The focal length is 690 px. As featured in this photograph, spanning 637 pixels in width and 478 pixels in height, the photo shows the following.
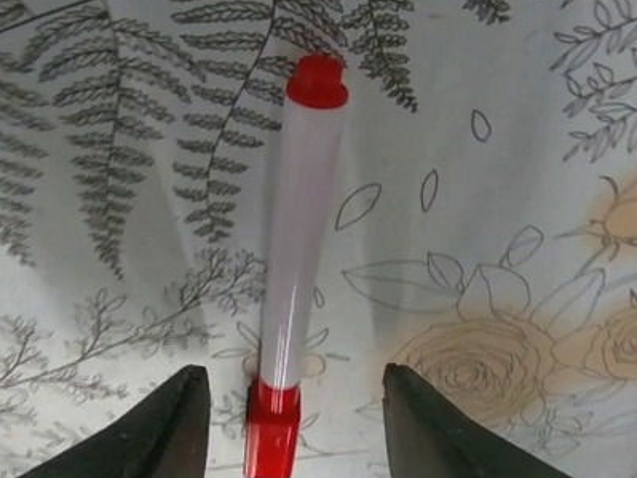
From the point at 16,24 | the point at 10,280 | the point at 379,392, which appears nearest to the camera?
the point at 16,24

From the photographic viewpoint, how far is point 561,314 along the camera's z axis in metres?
0.15

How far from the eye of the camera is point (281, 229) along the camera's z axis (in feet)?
0.43

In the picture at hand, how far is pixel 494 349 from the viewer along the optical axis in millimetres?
157

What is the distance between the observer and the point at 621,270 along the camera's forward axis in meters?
0.14

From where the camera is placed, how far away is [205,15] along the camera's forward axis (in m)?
0.11

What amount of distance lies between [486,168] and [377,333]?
4.6cm

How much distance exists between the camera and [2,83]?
114 mm

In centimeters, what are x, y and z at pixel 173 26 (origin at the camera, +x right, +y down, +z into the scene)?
(-2.3, -3.3, 10.9)

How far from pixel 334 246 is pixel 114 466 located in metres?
0.07

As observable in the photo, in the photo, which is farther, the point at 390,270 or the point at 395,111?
the point at 390,270

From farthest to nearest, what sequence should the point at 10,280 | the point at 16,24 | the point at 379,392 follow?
1. the point at 379,392
2. the point at 10,280
3. the point at 16,24

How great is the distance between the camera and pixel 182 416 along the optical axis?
0.11m

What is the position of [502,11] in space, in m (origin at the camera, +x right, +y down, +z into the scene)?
(0.028, -0.034, 0.109)

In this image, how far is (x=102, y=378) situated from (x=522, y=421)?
4.15 inches

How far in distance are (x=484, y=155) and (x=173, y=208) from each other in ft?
0.19

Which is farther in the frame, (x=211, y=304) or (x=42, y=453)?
(x=42, y=453)

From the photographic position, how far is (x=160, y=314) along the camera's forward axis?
148 mm

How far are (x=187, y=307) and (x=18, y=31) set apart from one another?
0.06 metres

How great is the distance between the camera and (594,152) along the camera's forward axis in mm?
125

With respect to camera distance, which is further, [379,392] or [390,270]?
[379,392]

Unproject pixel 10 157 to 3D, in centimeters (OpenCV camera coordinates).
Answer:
(-5.5, -1.4, 12.2)

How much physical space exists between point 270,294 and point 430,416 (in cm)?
4.7
